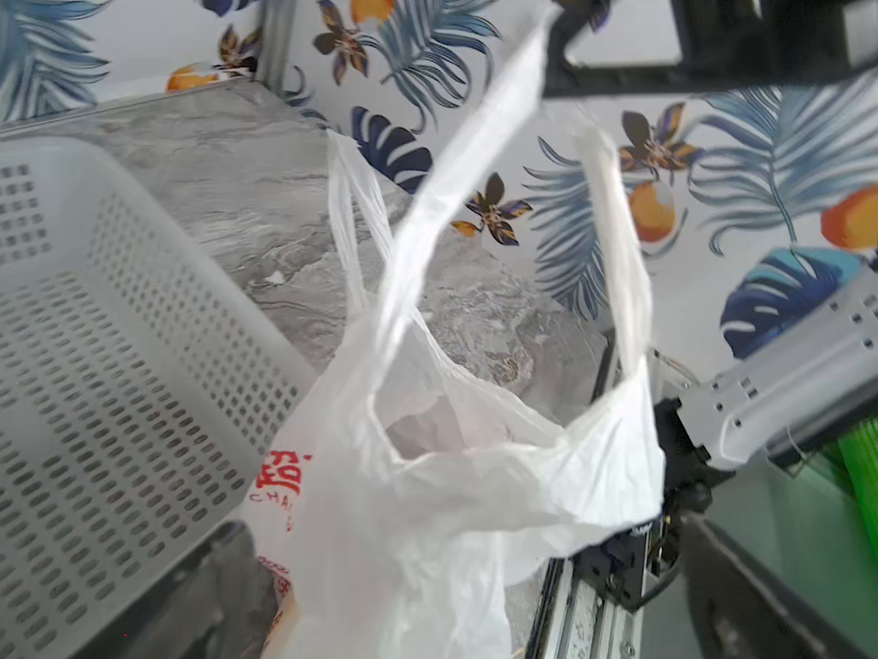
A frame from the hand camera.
The lateral correction needed for the white basket at column 59, row 387 is to the left.
The axial distance from the jaws to the white basket at column 59, row 387 is 8.9 inches.
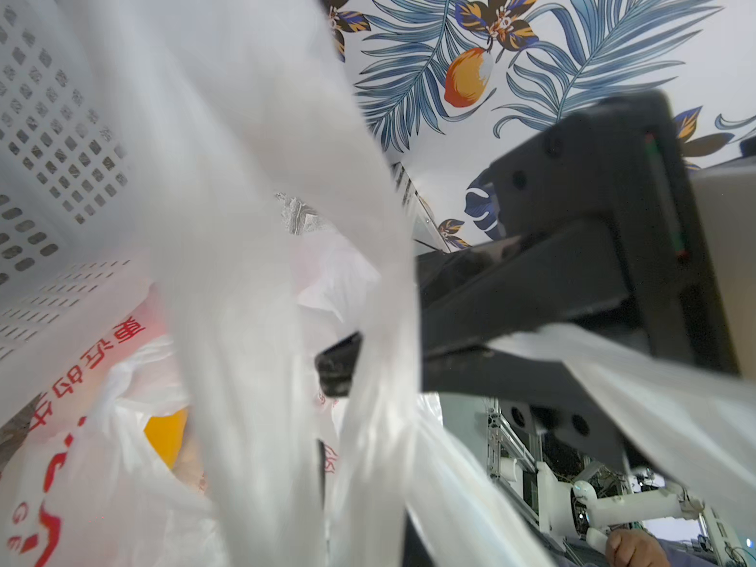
The lateral correction needed for the white perforated basket at column 18, row 274 is to the left.
The axial distance from the jaws to the white perforated basket at column 18, row 274 is 4.9 inches.
